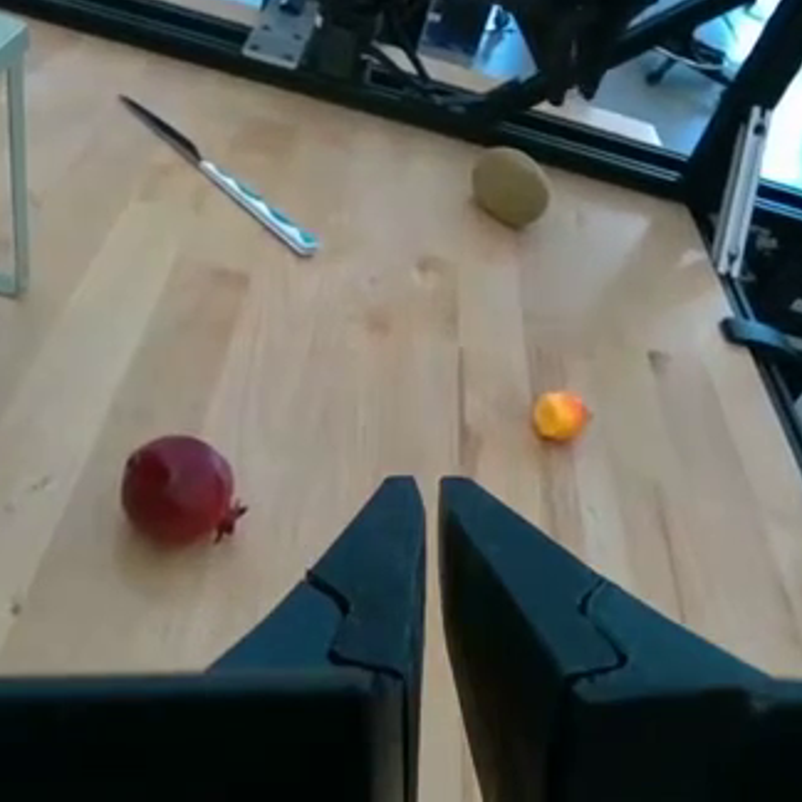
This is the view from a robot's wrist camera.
the brownish-green oval fruit at [506, 174]–the dark red round fruit at [181, 506] distance (centimetres): 41.2
the brownish-green oval fruit at [506, 174] measured width (centimetres): 6.8
the dark red round fruit at [181, 506] width (real) (centimetres): 4.9
range to the brownish-green oval fruit at [506, 174] (centimetres): 63.5
